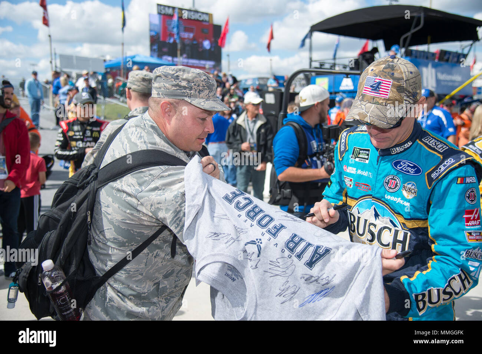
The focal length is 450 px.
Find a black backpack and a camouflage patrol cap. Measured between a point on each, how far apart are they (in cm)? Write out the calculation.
Black backpack: at (75, 231), depth ≈ 123.4 cm
Camouflage patrol cap: at (187, 87), depth ≈ 124.5 cm
Offset in the image plane ≈ 49.5 cm
Depth offset = 124.5 - 123.4 = 1.1 cm
Distance = √(offset in the image plane² + depth offset²) = √(49.5² + 1.1²) = 49.5 cm
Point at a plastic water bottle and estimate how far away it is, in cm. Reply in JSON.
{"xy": [60, 292], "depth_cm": 123.7}
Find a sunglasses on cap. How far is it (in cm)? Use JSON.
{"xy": [390, 127], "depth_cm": 124.9}
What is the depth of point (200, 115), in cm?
127.1
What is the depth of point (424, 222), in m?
1.263
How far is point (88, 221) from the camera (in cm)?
124.2
